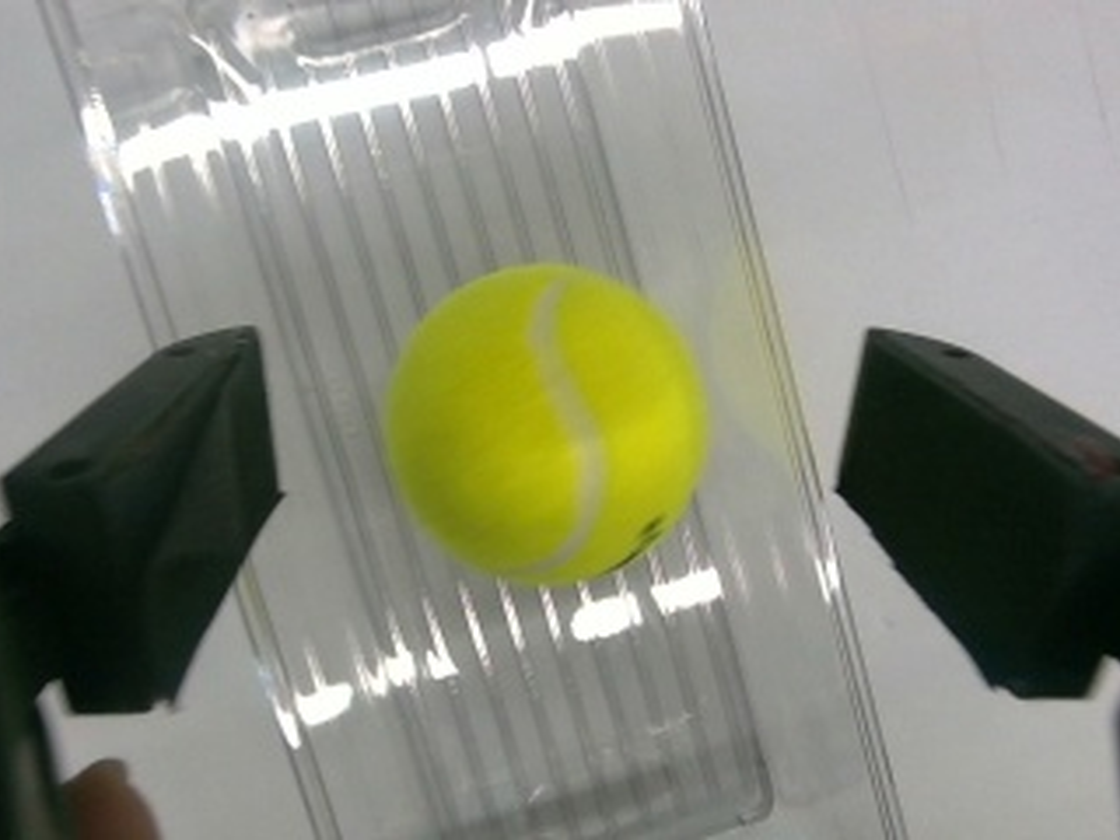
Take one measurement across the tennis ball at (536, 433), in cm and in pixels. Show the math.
True size ~ 5.7 cm
Edge pixels: (434, 536), (657, 313)
Apparent size = sqrt((657 - 434)**2 + (536 - 313)**2) = 315 px
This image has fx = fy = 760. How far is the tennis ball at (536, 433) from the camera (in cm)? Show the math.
Distance from the camera = focal length * true size / apparent size = 760 * 5.7 / 315 = 13.8 cm
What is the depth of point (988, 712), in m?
0.22
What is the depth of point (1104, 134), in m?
0.21
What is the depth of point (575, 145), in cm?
19.5
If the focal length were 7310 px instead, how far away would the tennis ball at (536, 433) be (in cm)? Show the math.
Distance from the camera = focal length * true size / apparent size = 7310 * 5.7 / 315 = 132.3 cm
